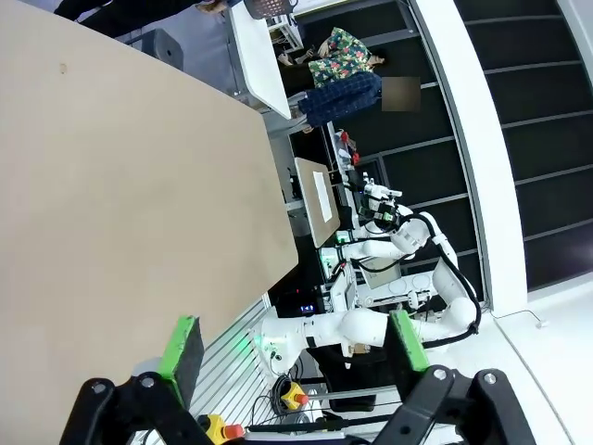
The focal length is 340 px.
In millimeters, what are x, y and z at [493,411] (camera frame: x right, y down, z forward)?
(63, 58, 82)

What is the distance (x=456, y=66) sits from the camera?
4.030 meters

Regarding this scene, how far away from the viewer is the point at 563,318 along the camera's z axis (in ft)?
10.784

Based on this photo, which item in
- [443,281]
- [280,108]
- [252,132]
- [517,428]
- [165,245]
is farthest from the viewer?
[280,108]

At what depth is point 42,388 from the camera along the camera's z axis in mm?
263

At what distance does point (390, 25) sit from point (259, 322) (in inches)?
196.58

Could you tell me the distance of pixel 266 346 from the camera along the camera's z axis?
3.558 feet

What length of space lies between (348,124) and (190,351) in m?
5.083

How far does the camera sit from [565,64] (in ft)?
11.120

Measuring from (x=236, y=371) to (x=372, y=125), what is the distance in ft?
14.770

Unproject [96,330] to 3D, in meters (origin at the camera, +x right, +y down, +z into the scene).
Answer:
(-0.256, 0.133, 0.369)

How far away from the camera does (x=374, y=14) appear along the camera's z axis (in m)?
4.419

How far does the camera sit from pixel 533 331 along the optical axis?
11.194 ft

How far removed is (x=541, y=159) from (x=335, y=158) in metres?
2.990

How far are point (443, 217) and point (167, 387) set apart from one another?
5.060 m

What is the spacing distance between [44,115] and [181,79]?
0.426 meters

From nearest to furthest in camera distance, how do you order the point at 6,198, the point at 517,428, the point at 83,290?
the point at 517,428, the point at 6,198, the point at 83,290

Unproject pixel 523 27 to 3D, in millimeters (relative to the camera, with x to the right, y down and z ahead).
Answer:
(3400, -2989, 3530)

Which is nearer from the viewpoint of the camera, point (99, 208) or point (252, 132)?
point (99, 208)

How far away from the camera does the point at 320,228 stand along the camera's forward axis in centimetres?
230.6

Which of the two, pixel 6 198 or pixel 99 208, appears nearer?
pixel 6 198

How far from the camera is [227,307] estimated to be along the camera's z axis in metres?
0.709

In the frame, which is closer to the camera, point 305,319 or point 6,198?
point 6,198
